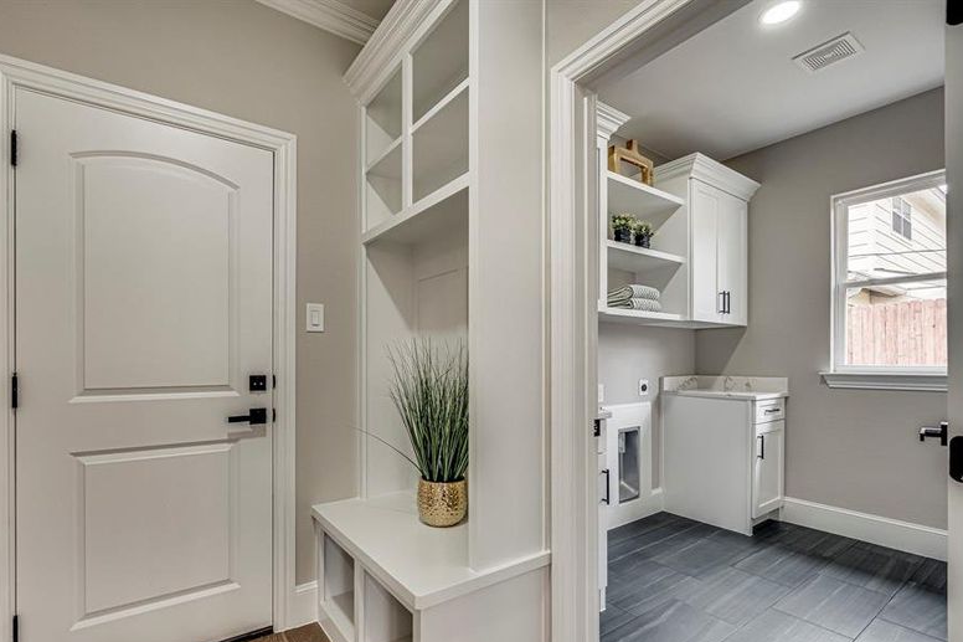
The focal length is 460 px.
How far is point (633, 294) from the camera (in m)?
2.73
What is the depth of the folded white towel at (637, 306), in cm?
272.3
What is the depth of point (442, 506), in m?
1.70
